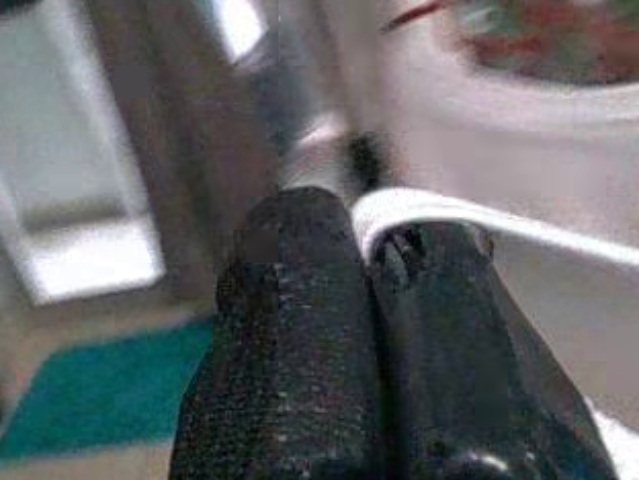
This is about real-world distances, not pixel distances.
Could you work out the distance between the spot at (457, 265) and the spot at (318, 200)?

around 3.0 cm

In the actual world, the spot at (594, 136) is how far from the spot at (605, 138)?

around 0.8 cm

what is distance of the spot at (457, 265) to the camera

around 7.5 cm

